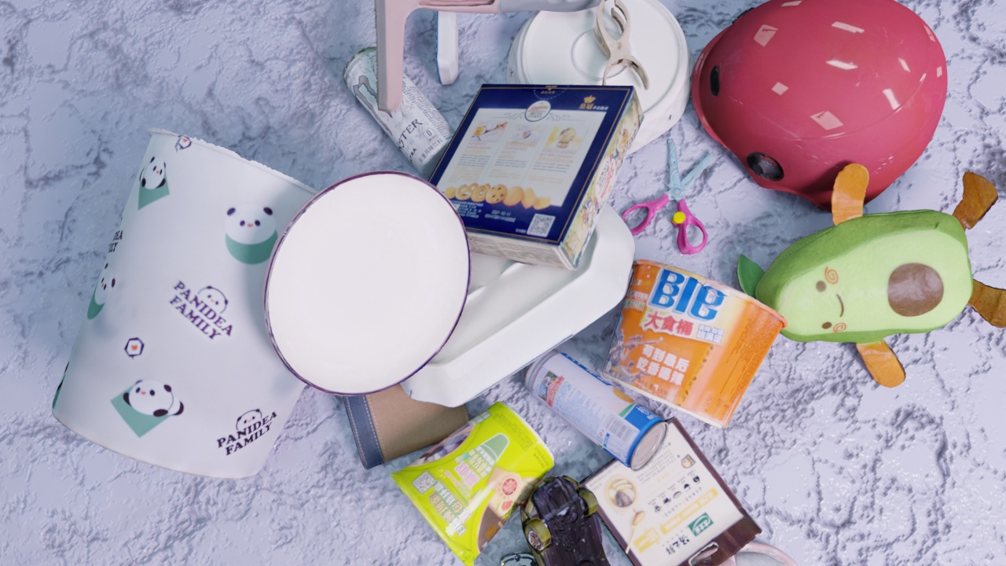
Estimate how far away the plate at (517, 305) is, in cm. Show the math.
Endpoints: (402, 384), (633, 237)
Actual span: about 26.0 cm
Span in pixels = sqrt((633 - 402)^2 + (384 - 237)^2) = 274 px
Focal length: about 720 px
Distance from the camera = focal length * actual span / span in pixels = 720 * 26.0 / 274 = 68.3 cm
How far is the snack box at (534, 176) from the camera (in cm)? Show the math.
Endpoints: (429, 178), (616, 176)
Actual span: about 18.0 cm
Span in pixels = sqrt((616 - 429)^2 + (178 - 176)^2) = 187 px
Distance from the camera = focal length * actual span / span in pixels = 720 * 18.0 / 187 = 69.3 cm
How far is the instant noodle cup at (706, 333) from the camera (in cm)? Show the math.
Endpoints: (621, 310), (758, 369)
Actual span: about 13.7 cm
Span in pixels = sqrt((758 - 621)^2 + (369 - 310)^2) = 149 px
Distance from the camera = focal length * actual span / span in pixels = 720 * 13.7 / 149 = 66.2 cm
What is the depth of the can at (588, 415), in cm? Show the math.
Endpoints: (532, 363), (656, 451)
Actual span: about 14.2 cm
Span in pixels = sqrt((656 - 532)^2 + (451 - 363)^2) = 152 px
Distance from the camera = focal length * actual span / span in pixels = 720 * 14.2 / 152 = 67.3 cm
